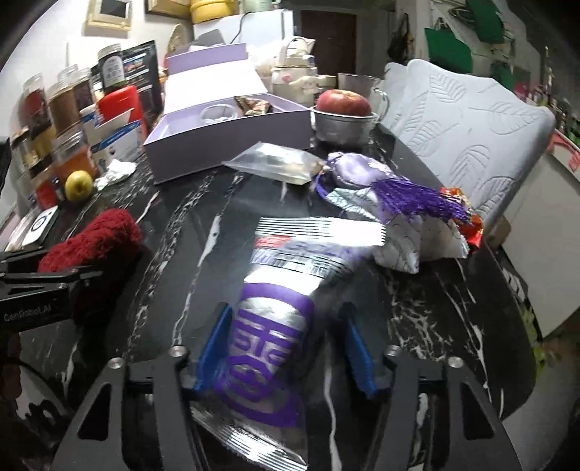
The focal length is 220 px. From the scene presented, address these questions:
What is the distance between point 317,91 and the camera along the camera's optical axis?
1.350ft

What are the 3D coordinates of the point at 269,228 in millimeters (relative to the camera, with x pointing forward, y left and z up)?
(111, 8, 10)

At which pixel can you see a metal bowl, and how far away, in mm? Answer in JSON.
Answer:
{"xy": [341, 119], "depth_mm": 244}

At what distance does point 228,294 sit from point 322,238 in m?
0.075

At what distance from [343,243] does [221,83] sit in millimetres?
511

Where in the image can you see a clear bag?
(276, 163)

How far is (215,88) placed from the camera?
15.28 inches

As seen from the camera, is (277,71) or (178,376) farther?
(277,71)

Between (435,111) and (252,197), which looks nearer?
(252,197)

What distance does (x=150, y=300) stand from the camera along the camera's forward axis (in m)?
0.135

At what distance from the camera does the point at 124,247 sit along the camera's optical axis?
14.1cm

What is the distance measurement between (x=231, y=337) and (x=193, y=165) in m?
0.236

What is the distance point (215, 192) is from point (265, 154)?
65mm

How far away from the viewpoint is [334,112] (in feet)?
0.813

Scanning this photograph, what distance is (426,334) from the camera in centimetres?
11.1

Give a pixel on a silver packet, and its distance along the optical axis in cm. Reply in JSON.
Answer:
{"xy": [417, 239], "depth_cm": 11.2}

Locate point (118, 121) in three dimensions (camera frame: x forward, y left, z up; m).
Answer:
(0.274, 0.307, 0.232)

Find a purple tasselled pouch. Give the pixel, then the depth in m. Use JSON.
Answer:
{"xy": [366, 178], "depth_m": 0.175}

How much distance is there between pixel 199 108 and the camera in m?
0.370

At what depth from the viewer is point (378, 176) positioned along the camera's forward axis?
6.93 inches

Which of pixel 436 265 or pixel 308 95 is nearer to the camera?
pixel 436 265
